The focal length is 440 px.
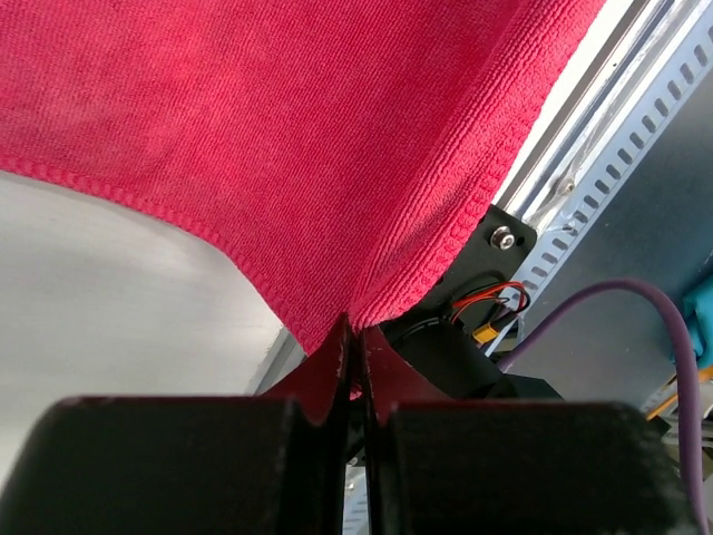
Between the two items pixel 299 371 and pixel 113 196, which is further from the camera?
pixel 113 196

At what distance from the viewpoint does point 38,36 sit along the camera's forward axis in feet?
0.42

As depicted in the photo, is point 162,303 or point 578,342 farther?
point 578,342

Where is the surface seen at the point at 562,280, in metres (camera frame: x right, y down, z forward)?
(0.141, 0.011, 0.298)

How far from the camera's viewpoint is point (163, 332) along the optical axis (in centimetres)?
19.6

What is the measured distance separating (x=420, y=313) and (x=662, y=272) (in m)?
0.24

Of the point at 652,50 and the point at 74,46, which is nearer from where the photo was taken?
the point at 74,46

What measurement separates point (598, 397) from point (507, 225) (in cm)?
29.0

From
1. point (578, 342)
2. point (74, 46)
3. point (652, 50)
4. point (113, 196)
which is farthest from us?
point (578, 342)

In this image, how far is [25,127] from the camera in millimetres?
136

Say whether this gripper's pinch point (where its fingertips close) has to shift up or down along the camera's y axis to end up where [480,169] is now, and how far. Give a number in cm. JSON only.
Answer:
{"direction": "up", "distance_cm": 4.4}

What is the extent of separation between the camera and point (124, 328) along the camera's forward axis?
0.19 m

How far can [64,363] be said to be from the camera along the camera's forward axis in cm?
18.3

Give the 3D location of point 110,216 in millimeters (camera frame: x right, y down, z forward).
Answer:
(-93, -18, 162)

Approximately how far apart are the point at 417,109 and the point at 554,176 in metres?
0.14

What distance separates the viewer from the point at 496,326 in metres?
0.27

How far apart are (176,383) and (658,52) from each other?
30.7 centimetres

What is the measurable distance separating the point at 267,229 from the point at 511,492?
0.15 metres

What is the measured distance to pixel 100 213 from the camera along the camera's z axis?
160mm

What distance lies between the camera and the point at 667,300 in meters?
0.20

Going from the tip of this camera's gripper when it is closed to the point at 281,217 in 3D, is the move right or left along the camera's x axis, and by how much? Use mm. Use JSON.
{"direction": "left", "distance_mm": 28}

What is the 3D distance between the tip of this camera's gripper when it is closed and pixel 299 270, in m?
0.03

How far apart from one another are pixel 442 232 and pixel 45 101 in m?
0.13

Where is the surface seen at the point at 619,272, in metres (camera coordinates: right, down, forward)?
(0.199, 0.006, 0.327)

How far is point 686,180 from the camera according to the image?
304 millimetres

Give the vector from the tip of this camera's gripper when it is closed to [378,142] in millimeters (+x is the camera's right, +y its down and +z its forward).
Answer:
(8, -60, 1)

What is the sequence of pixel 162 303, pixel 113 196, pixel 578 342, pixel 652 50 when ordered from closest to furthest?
pixel 113 196 < pixel 162 303 < pixel 652 50 < pixel 578 342
